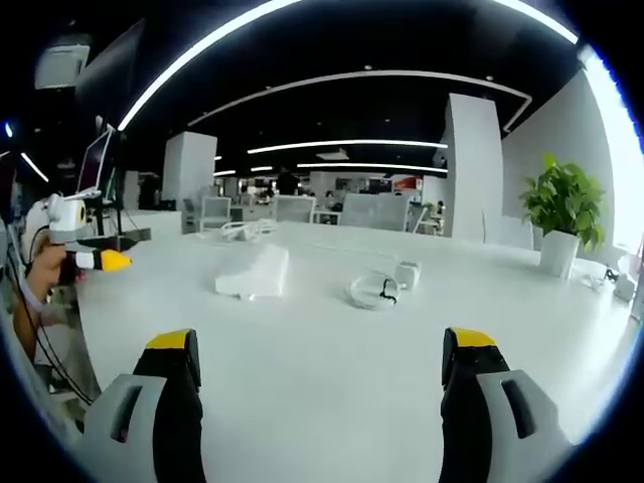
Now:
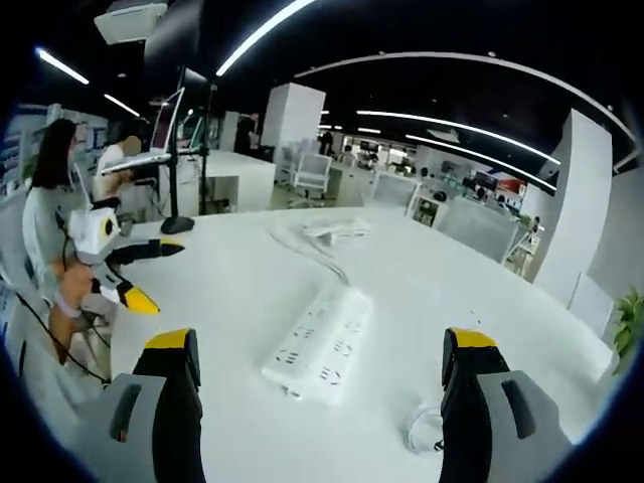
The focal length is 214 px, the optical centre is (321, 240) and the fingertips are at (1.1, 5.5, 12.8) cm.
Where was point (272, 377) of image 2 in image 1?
[225, 289]
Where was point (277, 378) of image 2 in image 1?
[229, 287]
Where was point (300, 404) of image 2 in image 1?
[252, 301]
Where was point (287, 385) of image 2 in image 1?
[238, 293]
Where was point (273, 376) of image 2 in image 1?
[225, 286]
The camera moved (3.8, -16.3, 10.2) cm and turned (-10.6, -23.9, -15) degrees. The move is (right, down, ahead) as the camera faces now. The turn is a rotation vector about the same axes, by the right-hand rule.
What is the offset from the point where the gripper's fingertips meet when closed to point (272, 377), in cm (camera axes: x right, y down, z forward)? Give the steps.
In image 1: (225, 289)
Lens distortion: too large to triangulate
Depth by eye ≈ 20.3 cm
Right of the camera ≈ -5.6 cm
Down from the camera ≈ 15.7 cm
Offset = (right, down, depth) − fingertips = (-5.6, 15.7, 20.3) − (1.1, 5.5, 12.8) = (-6.7, 10.2, 7.5) cm
Between the fingers? no
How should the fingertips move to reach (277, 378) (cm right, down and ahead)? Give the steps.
In image 1: (229, 287)
Lens distortion: too large to triangulate
Depth by eye ≈ 20.0 cm
Right of the camera ≈ -4.9 cm
Down from the camera ≈ 15.5 cm
Offset = (right, down, depth) − fingertips = (-4.9, 15.5, 20.0) − (1.1, 5.5, 12.8) = (-6.0, 10.0, 7.2) cm
Between the fingers? no
